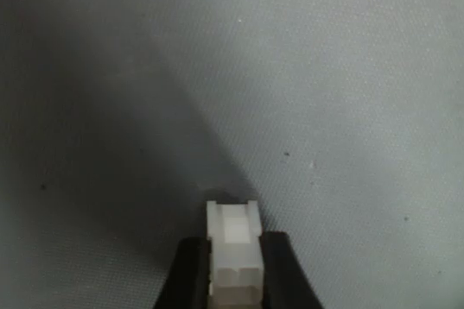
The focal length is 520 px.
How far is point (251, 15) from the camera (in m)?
0.110
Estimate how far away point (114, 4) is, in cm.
11.1
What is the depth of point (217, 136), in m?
0.119
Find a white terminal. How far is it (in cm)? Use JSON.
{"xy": [236, 292], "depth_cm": 10.1}
